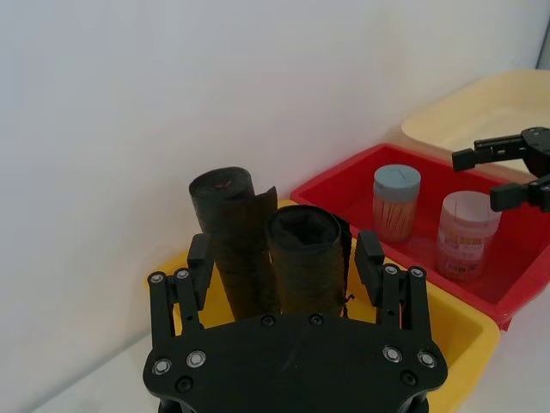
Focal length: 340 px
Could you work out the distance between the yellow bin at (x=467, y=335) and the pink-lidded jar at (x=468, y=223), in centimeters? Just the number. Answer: 10.2
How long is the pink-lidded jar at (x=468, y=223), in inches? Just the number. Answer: 3.5
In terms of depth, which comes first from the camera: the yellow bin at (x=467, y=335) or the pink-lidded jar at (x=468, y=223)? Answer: yellow bin
